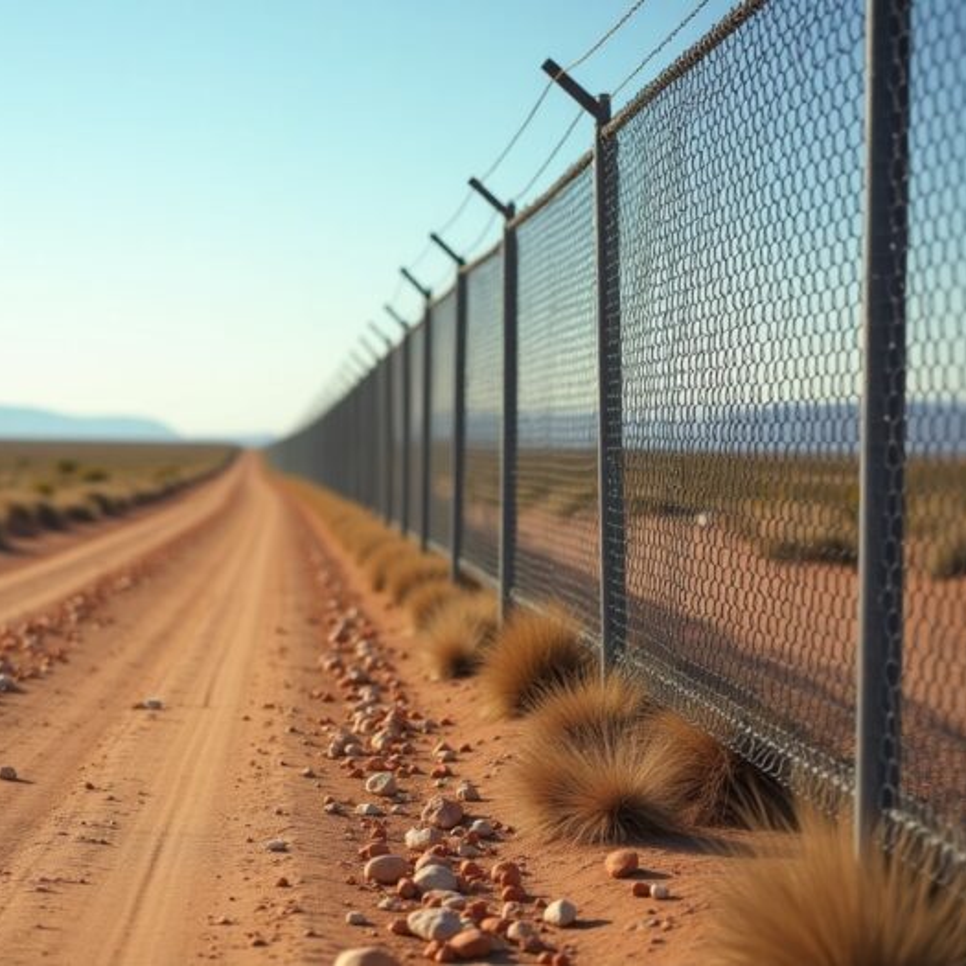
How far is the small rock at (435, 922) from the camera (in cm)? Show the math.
Opposite edges: (406, 924), (465, 924)
Physical size ~ 19.3 cm
Size in the image = 465 - 406 = 59 px
Focal length ~ 1410 px
Depth = focal length * physical size / size in the image = 1410 * 19.3 / 59 = 461.2 cm
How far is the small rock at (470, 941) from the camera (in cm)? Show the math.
Opposite edges: (445, 945), (496, 945)
Physical size ~ 15.6 cm
Size in the image = 496 - 445 = 51 px
Depth = focal length * physical size / size in the image = 1410 * 15.6 / 51 = 431.3 cm
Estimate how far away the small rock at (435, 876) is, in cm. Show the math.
Opposite edges: (413, 879), (457, 877)
Physical size ~ 16.2 cm
Size in the image = sqrt((457 - 413)**2 + (879 - 877)**2) = 44 px
Depth = focal length * physical size / size in the image = 1410 * 16.2 / 44 = 519.1 cm
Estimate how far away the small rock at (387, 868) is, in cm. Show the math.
Opposite edges: (362, 869), (411, 869)
Physical size ~ 18.5 cm
Size in the image = 411 - 362 = 49 px
Depth = focal length * physical size / size in the image = 1410 * 18.5 / 49 = 532.3 cm
